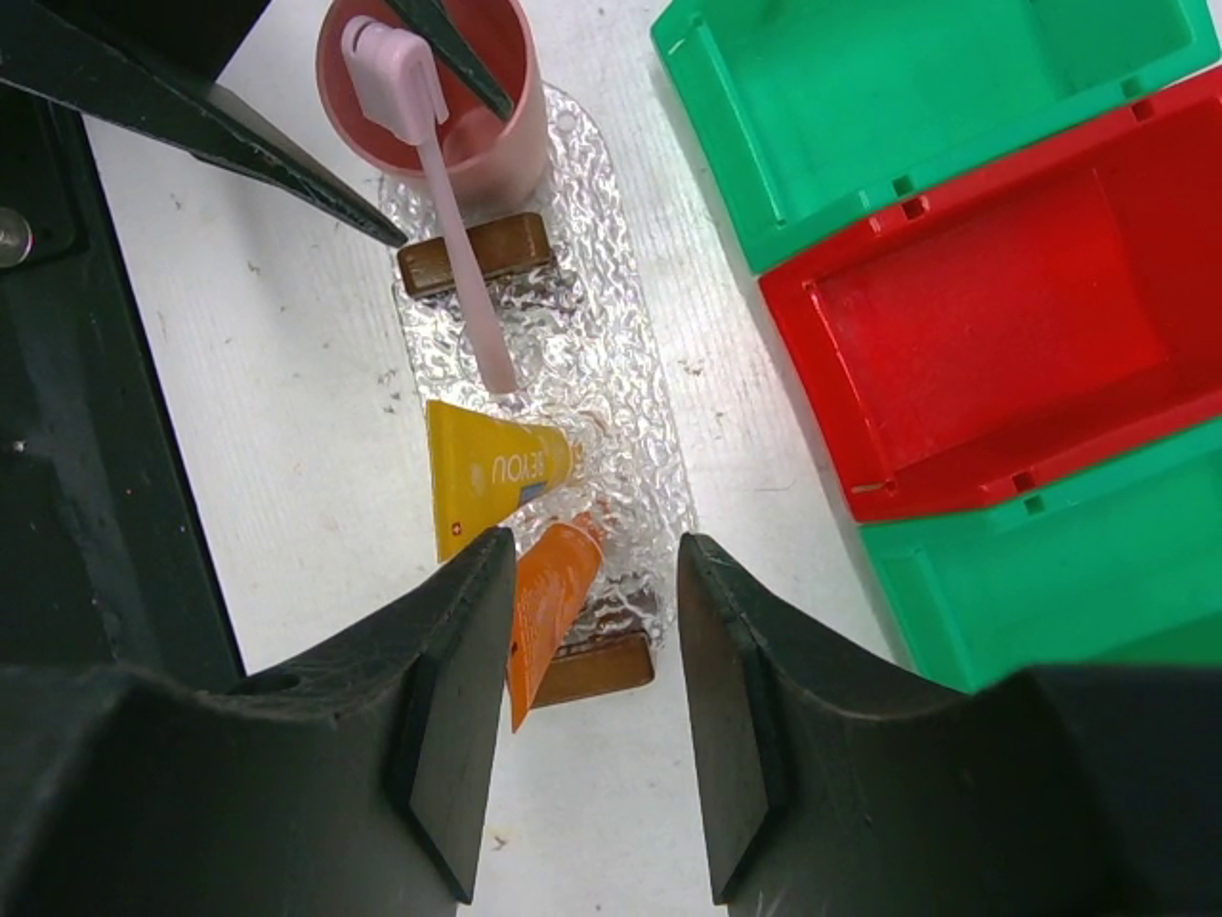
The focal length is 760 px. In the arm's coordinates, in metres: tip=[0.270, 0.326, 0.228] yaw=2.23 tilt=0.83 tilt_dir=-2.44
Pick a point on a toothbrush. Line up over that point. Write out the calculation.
Toothbrush: at (392, 67)
Spot straight below the gripper: (623, 476)
Gap right in the image ≈ -0.056 m
Gap up in the image ≈ 0.119 m
Image right, in the arm's axes = (cos(yaw), sin(yaw)) = (cos(2.23), sin(2.23)) = (-0.612, 0.790)
Image up, in the arm's axes = (-sin(yaw), cos(yaw)) = (-0.790, -0.612)
Move = gap right × image right + gap up × image up = -0.056 × (-0.612, 0.790) + 0.119 × (-0.790, -0.612) = (-0.060, -0.117) m
Goal = tip + move = (0.270, 0.326) + (-0.060, -0.117) = (0.210, 0.209) m
Length of the move = √((-0.060)² + (-0.117)²) = 0.131 m
Lined up to begin with (within 0.02 m)? 0.131 ≥ 0.02, so no
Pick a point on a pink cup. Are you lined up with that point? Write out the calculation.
Pink cup: at (493, 157)
Spot straight below the gripper: (623, 476)
Gap right in the image ≈ -0.044 m
Gap up in the image ≈ 0.120 m
Image right, in the arm's axes = (cos(yaw), sin(yaw)) = (cos(2.23), sin(2.23)) = (-0.612, 0.790)
Image up, in the arm's axes = (-sin(yaw), cos(yaw)) = (-0.790, -0.612)
Move = gap right × image right + gap up × image up = -0.044 × (-0.612, 0.790) + 0.120 × (-0.790, -0.612) = (-0.068, -0.108) m
Goal = tip + move = (0.270, 0.326) + (-0.068, -0.108) = (0.202, 0.218) m
Length of the move = √((-0.068)² + (-0.108)²) = 0.128 m
Lined up (within 0.02 m)? 0.128 ≥ 0.02, so no
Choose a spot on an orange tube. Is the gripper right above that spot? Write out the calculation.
Orange tube: at (558, 572)
Spot straight below the gripper: (623, 476)
Gap right in the image ≈ -0.019 m
Gap up in the image ≈ -0.025 m
Image right, in the arm's axes = (cos(yaw), sin(yaw)) = (cos(2.23), sin(2.23)) = (-0.612, 0.790)
Image up, in the arm's axes = (-sin(yaw), cos(yaw)) = (-0.790, -0.612)
Move = gap right × image right + gap up × image up = -0.019 × (-0.612, 0.790) + (-0.025) × (-0.790, -0.612) = (0.031, 0.000) m
Goal = tip + move = (0.270, 0.326) + (0.031, 0.000) = (0.301, 0.326) m
Length of the move = √(0.031² + 0.000²) = 0.031 m
Lined up (within 0.02 m)? 0.031 ≥ 0.02, so no
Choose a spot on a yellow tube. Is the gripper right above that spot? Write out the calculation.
Yellow tube: at (489, 463)
Spot straight below the gripper: (623, 476)
Gap right in the image ≈ -0.039 m
Gap up in the image ≈ 0.013 m
Image right, in the arm's axes = (cos(yaw), sin(yaw)) = (cos(2.23), sin(2.23)) = (-0.612, 0.790)
Image up, in the arm's axes = (-sin(yaw), cos(yaw)) = (-0.790, -0.612)
Move = gap right × image right + gap up × image up = -0.039 × (-0.612, 0.790) + 0.013 × (-0.790, -0.612) = (0.014, -0.039) m
Goal = tip + move = (0.270, 0.326) + (0.014, -0.039) = (0.284, 0.287) m
Length of the move = √(0.014² + (-0.039)²) = 0.041 m
Lined up (within 0.02 m)? 0.041 ≥ 0.02, so no
